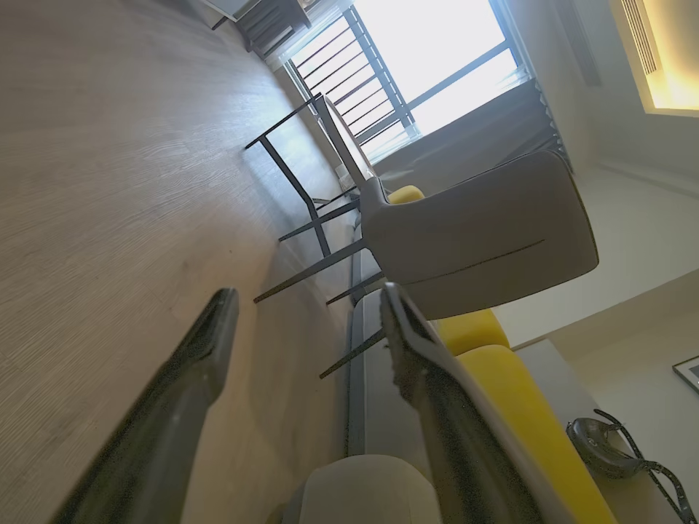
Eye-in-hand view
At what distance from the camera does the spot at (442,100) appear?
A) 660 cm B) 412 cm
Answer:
B)
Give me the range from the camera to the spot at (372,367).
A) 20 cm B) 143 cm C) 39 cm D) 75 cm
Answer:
B)
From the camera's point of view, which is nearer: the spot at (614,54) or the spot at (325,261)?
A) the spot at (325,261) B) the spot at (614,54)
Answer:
A)
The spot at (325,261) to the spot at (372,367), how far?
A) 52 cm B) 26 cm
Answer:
A)
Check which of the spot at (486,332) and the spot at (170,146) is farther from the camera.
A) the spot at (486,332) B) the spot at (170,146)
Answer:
A)
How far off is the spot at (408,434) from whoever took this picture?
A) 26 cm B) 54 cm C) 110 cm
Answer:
C)
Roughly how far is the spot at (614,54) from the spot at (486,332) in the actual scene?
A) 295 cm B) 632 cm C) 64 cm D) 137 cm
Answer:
A)
